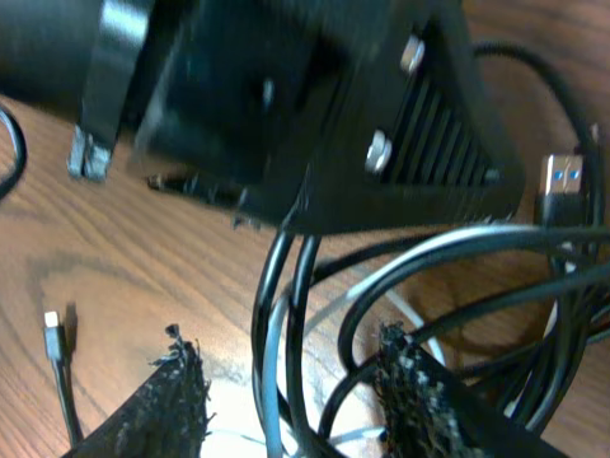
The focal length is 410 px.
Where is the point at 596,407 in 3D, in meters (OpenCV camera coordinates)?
(0.111, 0.068, 0.164)

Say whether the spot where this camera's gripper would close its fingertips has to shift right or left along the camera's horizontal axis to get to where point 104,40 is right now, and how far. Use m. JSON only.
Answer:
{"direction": "left", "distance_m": 0.021}

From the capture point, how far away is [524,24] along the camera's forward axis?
0.208m

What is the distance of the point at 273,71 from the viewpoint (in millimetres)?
64

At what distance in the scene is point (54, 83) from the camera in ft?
0.194

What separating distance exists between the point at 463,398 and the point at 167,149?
0.061 metres

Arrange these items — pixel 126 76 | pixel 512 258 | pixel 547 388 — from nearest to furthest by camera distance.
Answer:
pixel 126 76
pixel 547 388
pixel 512 258

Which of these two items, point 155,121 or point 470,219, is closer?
point 155,121

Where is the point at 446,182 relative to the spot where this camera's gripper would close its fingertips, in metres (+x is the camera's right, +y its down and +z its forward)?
(0.040, -0.046, 0.006)

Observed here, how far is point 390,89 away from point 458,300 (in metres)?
0.130

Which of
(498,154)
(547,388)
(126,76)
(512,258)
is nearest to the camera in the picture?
(126,76)

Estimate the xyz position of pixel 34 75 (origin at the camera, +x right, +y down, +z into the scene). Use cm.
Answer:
(-4.0, -2.3, 5.8)

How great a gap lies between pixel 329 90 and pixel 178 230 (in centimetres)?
18.3

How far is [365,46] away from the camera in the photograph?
69 millimetres

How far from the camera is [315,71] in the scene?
6.8 cm

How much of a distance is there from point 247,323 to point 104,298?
0.309 ft

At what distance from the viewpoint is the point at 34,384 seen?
237mm

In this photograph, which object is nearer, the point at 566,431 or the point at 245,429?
the point at 566,431

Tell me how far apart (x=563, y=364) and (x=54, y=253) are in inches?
10.94

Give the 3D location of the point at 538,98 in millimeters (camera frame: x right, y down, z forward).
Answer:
(108, -61, 198)

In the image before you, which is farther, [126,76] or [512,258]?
[512,258]

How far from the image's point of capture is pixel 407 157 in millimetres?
91

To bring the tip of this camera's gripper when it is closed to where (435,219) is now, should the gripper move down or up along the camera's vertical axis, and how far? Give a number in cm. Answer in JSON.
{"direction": "up", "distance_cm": 3.7}

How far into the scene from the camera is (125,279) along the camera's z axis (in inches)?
9.34

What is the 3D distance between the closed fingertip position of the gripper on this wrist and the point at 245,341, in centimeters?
11.7

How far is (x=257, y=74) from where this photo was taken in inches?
2.50
